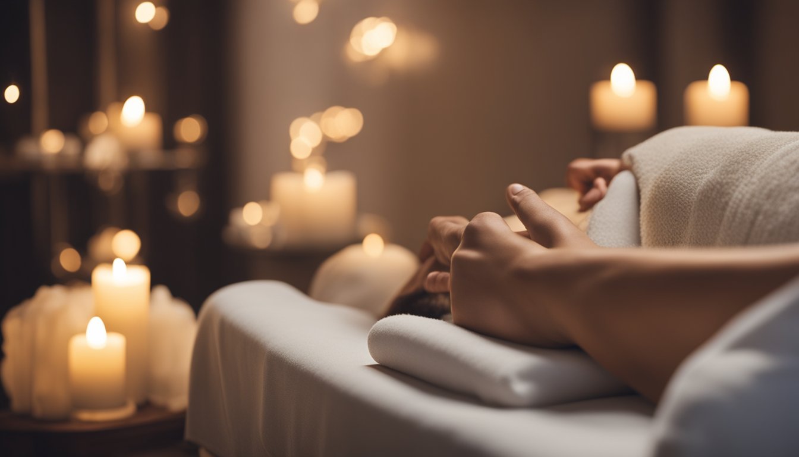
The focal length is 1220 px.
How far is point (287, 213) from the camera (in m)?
2.263
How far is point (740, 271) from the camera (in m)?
0.947
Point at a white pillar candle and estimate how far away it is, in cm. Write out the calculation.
Pixel: (125, 316)
Endpoints: (114, 260), (143, 401)
Size in pixels = √((143 − 114)² + (401 − 260)²) = 144 px
True size ≈ 18.0 cm
Distance = focal length × true size ÷ size in pixels = 1220 × 18.0 ÷ 144 = 152.5 cm
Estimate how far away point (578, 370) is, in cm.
105.6
